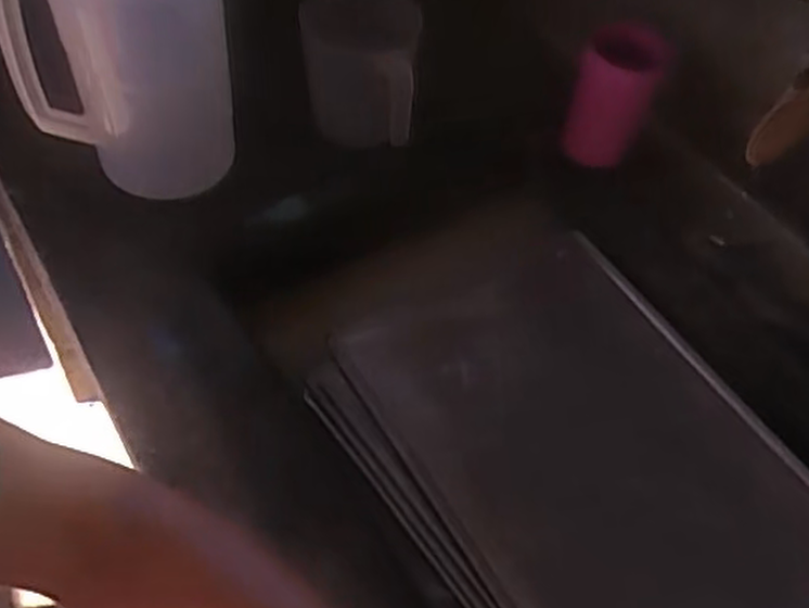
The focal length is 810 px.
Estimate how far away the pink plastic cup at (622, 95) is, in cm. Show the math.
Edges: (641, 25), (578, 165)
Actual span ≈ 17.2 cm
Span in pixels = √((641 − 578)² + (165 − 25)²) = 154 px
Depth = focal length × actual span ÷ span in pixels = 810 × 17.2 ÷ 154 = 90.5 cm
